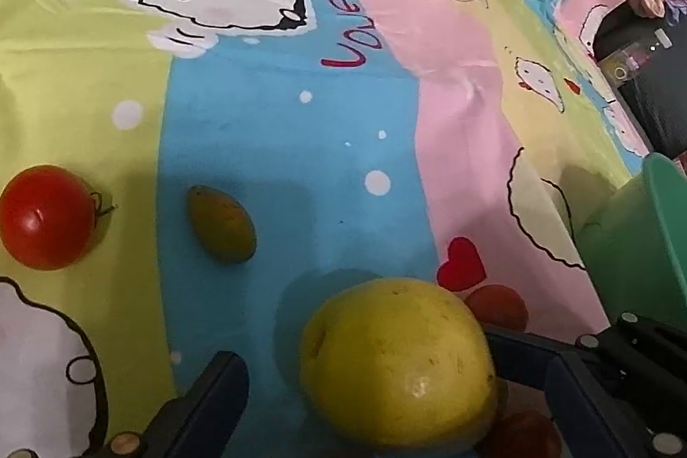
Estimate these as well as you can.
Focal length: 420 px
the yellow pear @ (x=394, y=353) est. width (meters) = 0.055
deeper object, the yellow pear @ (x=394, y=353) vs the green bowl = green bowl
